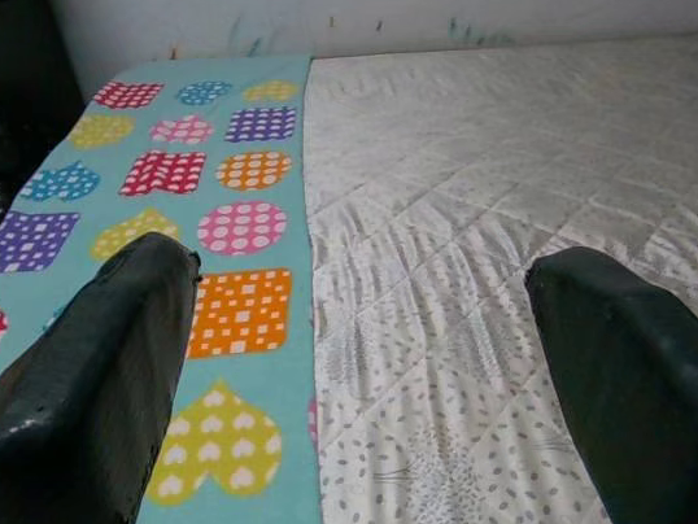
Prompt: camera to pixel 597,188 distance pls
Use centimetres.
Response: 81.6 centimetres

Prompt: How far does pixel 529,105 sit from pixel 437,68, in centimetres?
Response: 28.1 centimetres

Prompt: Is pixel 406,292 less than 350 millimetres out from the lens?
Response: no

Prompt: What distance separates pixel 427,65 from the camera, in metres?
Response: 1.266 metres

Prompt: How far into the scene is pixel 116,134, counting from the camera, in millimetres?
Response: 998 millimetres

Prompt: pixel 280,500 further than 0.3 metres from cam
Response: yes

